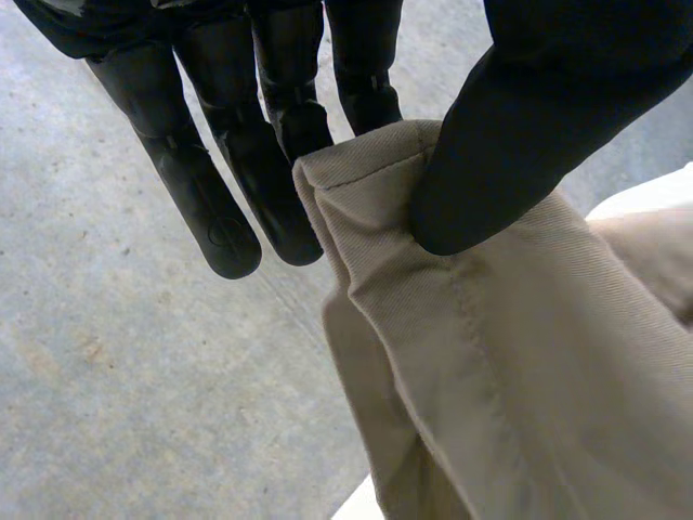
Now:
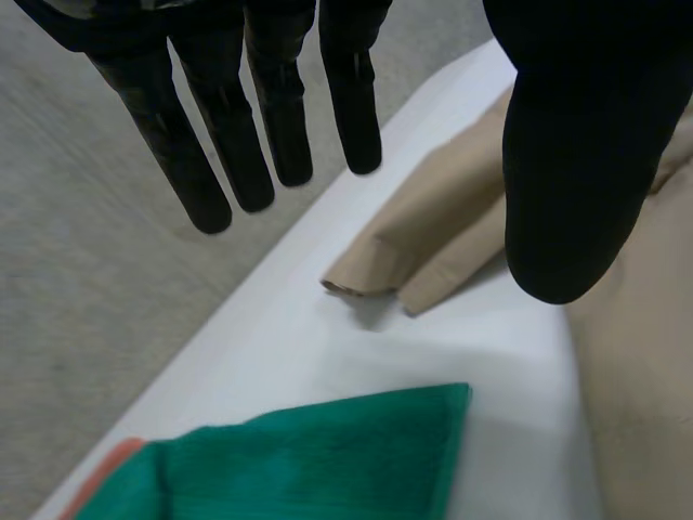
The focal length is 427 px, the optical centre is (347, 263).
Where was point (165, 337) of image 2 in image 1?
[348, 468]
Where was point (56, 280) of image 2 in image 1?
[270, 411]
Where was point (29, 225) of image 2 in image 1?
[255, 365]
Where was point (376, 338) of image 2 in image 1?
out of view
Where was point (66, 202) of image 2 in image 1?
[281, 344]
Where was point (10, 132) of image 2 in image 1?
[248, 290]
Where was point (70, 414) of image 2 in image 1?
out of view
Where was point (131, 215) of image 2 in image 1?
[328, 354]
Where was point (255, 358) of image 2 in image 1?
out of view
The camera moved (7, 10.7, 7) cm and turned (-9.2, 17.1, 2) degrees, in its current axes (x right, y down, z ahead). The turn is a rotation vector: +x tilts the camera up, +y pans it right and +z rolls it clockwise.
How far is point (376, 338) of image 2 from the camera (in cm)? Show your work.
Same point in image 1: out of view, so can't triangulate
Estimated depth ≈ 29.3 cm
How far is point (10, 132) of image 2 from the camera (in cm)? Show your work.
Same point in image 1: (248, 290)
Lens distortion: small
With the camera's turn undone = (248, 290) rotated by (9.2, -17.1, -2) degrees = (98, 226)
Parallax in y = 226 - 132 = 94 px
Pixels from centre = 226 - 263 = -37 px
Depth = (focal length · move down - pixels from centre · move ahead) / parallax = (427 · 10.7 - (-37) · 7) / 94 = (4568.9 - (-259)) / 94 = 4827.9 / 94 = 51.4 cm
